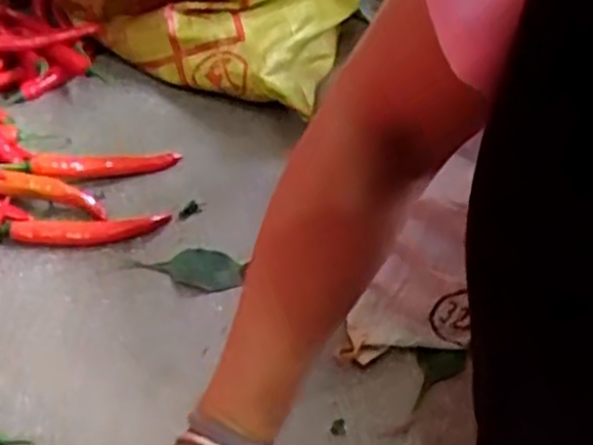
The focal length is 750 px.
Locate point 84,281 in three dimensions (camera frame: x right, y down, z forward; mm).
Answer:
(-177, 49, 623)

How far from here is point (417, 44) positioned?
0.35 metres

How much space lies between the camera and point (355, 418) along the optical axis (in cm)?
55.4

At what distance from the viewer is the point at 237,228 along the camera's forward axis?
2.204 ft

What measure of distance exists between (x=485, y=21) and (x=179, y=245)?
440mm

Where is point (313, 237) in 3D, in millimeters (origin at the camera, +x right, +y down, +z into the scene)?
(9, 8, 388)

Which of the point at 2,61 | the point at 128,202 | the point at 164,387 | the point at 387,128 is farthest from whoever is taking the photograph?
the point at 2,61

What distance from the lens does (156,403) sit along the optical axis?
0.56 meters

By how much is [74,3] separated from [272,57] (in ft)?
0.78

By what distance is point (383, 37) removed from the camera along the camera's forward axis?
0.35 metres

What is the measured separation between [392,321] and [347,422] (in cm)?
9.3

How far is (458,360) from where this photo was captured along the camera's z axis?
0.60 metres

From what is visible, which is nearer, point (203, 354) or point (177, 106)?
point (203, 354)

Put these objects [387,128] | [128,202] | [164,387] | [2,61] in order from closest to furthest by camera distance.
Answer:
[387,128] < [164,387] < [128,202] < [2,61]

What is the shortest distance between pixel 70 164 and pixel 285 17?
28.3cm

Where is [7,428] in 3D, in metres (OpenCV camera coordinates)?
(-0.204, 0.145, 0.525)

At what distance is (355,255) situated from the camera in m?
0.40

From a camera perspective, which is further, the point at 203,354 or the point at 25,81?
the point at 25,81

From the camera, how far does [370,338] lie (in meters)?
0.59

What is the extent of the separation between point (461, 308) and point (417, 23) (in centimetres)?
30.2

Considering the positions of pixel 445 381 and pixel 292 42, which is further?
pixel 292 42

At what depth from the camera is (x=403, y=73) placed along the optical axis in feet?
1.16

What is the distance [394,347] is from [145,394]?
7.75 inches
